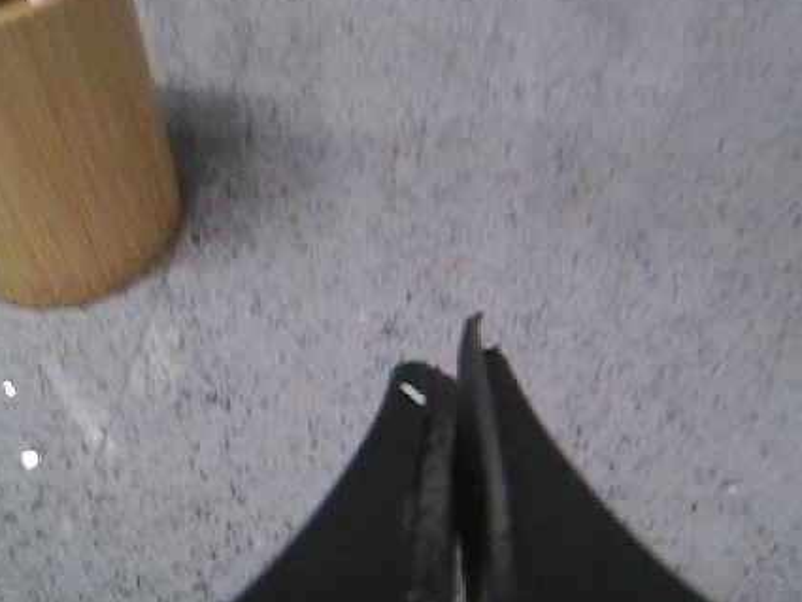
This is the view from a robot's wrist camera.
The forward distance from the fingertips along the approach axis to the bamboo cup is 15 centimetres.
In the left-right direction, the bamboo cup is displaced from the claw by 12 centimetres left.
